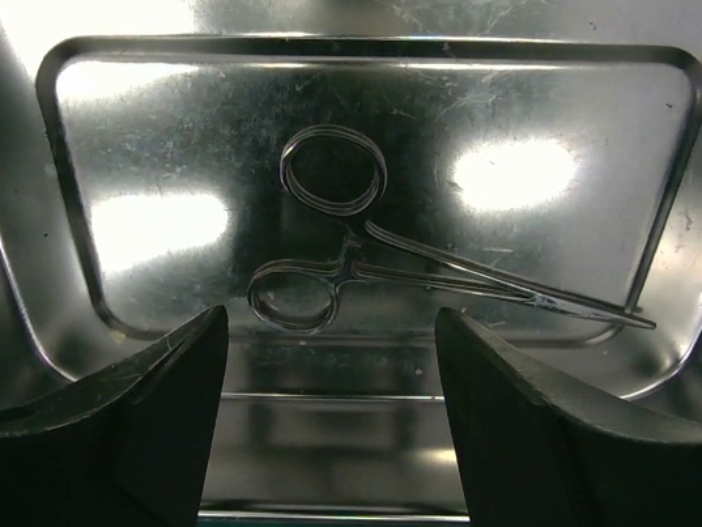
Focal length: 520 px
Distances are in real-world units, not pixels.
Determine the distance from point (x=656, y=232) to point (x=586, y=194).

2.7 cm

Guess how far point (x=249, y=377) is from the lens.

18.0 cm

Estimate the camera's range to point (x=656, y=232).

15.4 cm

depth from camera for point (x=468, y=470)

11.6 cm

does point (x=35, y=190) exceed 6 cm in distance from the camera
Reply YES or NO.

YES

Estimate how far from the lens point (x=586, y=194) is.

14.7 cm

